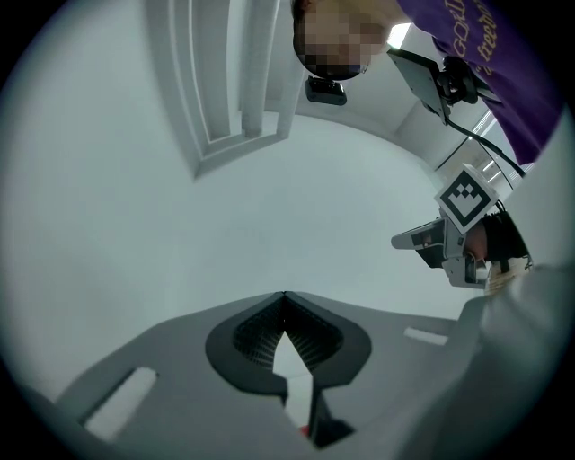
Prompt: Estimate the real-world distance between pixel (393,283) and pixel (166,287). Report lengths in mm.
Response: 915 millimeters.

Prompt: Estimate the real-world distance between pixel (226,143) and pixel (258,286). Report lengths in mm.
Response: 838 millimeters.

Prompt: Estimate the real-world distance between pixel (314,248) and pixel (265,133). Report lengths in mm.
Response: 849 millimeters.

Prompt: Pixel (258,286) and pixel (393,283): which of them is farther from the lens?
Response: Pixel (393,283).

